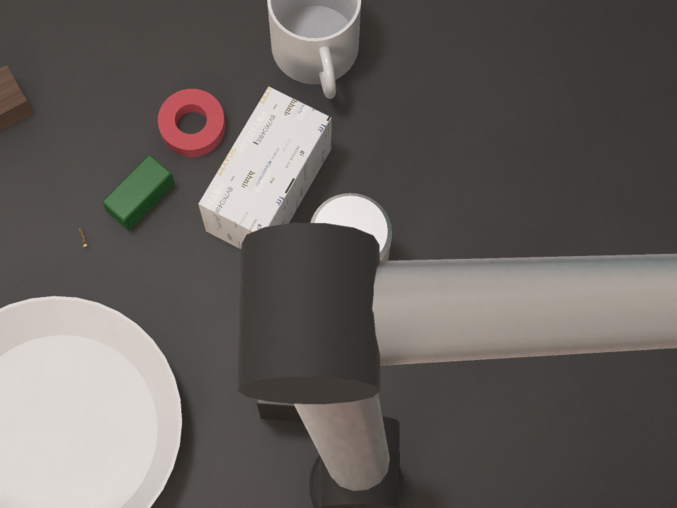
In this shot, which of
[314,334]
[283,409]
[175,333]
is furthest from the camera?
[175,333]

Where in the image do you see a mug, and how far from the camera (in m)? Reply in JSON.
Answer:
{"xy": [314, 52], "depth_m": 1.265}

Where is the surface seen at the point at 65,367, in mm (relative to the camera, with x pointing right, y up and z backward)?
(-257, -107, -1242)

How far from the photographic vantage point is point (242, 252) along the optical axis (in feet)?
2.019

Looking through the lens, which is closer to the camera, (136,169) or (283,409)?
(283,409)

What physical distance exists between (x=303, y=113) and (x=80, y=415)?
1.151 ft

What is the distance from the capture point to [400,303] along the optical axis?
0.602 meters

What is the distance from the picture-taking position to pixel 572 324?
639 millimetres

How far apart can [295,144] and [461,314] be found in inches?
24.96

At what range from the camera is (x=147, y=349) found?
1.217 metres

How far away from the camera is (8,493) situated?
1207 mm

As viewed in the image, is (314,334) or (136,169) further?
(136,169)

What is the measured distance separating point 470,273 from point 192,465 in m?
0.654

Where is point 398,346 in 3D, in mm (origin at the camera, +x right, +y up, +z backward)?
(28, -43, -606)

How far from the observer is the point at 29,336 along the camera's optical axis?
4.087 feet

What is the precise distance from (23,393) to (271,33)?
0.421 metres

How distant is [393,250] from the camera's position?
50.51 inches

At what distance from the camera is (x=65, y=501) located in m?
1.205
